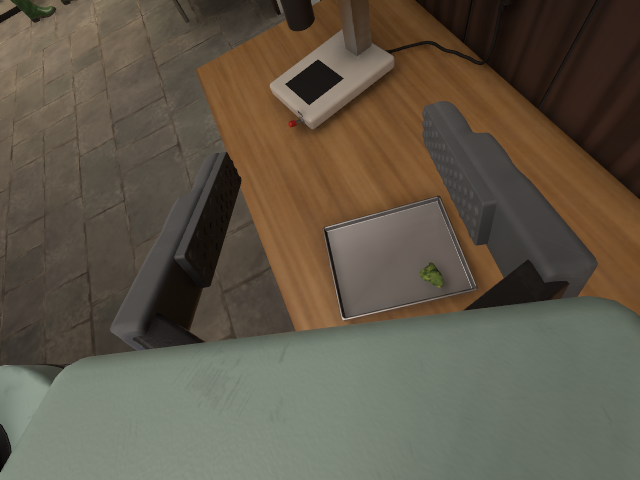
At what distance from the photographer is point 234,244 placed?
1.637 metres

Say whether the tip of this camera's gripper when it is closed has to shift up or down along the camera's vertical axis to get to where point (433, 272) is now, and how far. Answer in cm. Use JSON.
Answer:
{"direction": "down", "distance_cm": 8.7}

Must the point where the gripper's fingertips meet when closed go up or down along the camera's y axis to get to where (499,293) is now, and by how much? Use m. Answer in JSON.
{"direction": "down", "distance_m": 0.050}

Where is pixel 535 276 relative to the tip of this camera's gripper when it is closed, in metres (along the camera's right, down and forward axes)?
(0.041, 0.047, -0.068)

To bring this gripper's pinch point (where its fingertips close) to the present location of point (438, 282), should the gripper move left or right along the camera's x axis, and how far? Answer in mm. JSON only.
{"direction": "right", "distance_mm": 169}

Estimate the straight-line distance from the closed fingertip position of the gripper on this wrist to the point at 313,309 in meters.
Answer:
0.389

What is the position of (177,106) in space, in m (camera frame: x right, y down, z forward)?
(-1.019, -0.954, 2.180)

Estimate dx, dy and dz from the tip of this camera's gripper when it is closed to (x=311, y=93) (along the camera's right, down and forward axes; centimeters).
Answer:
(-1.9, -25.7, 48.8)

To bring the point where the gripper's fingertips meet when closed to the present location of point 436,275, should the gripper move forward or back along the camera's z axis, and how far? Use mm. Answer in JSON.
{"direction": "forward", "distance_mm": 311}

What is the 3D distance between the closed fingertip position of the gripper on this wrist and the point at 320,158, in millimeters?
482

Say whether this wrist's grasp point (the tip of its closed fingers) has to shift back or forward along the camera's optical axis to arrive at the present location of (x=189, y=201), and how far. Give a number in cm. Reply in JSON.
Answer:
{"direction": "back", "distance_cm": 2.3}

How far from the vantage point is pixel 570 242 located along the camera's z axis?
61 mm

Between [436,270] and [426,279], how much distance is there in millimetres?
19

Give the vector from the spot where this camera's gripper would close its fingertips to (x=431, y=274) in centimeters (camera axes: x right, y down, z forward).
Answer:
(16.0, 9.0, 31.3)

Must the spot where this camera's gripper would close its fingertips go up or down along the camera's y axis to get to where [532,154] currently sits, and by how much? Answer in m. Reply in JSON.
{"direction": "up", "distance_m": 0.100}

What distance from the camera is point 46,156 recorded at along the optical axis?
232.0cm

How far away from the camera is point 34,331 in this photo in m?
1.729

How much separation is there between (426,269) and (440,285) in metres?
0.032

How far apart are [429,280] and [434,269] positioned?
0.058 feet

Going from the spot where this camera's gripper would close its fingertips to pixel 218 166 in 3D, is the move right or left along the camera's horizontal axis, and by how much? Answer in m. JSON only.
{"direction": "left", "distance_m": 0.042}
